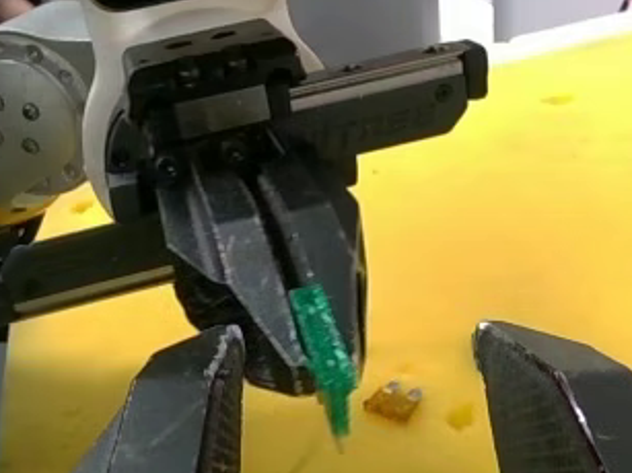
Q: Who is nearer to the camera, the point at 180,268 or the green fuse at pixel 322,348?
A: The green fuse at pixel 322,348 sits closer.
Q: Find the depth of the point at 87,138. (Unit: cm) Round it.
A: Roughly 19 cm.
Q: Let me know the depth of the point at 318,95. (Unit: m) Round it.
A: Depth: 0.17 m.
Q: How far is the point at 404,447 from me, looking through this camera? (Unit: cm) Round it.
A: It's about 30 cm away.
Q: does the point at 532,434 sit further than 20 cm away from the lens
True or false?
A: false
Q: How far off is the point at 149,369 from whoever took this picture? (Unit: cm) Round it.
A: It's 8 cm away.
